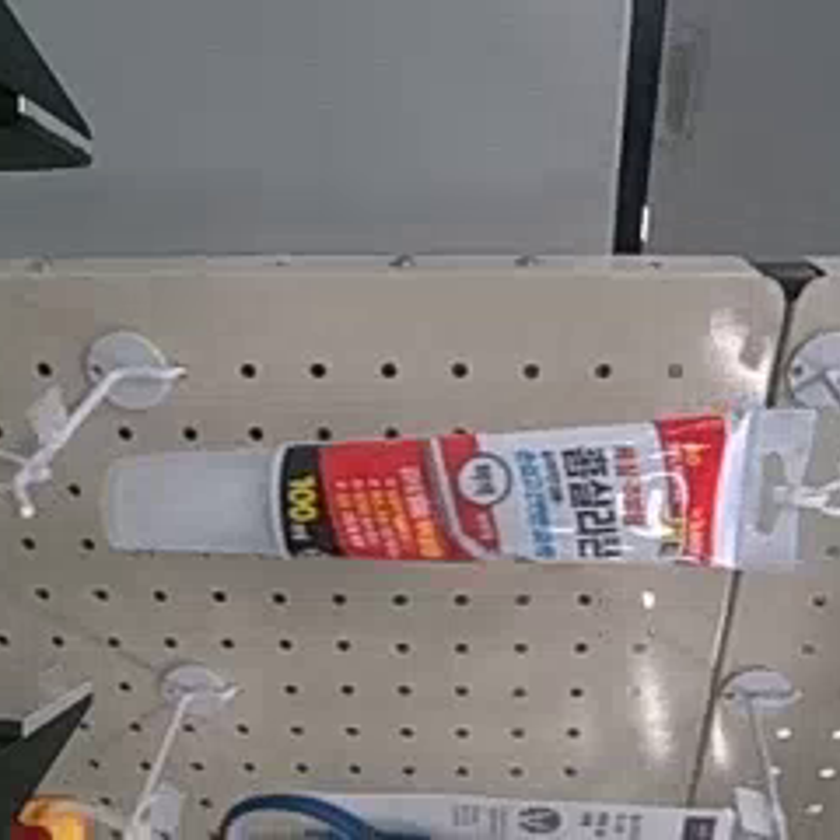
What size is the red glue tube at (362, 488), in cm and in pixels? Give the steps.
True size ≈ 20.1 cm
Edges: (106, 488), (778, 488)
Size in pixels = 778 - 106 = 672 px
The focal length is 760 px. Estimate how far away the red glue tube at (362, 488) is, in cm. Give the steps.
Depth = focal length × true size / size in pixels = 760 × 20.1 / 672 = 22.7 cm
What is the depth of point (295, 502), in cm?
21.7
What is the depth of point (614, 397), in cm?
31.3
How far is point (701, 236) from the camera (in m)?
0.32
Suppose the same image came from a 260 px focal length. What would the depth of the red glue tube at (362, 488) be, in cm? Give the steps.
Depth = focal length × true size / size in pixels = 260 × 20.1 / 672 = 7.8 cm
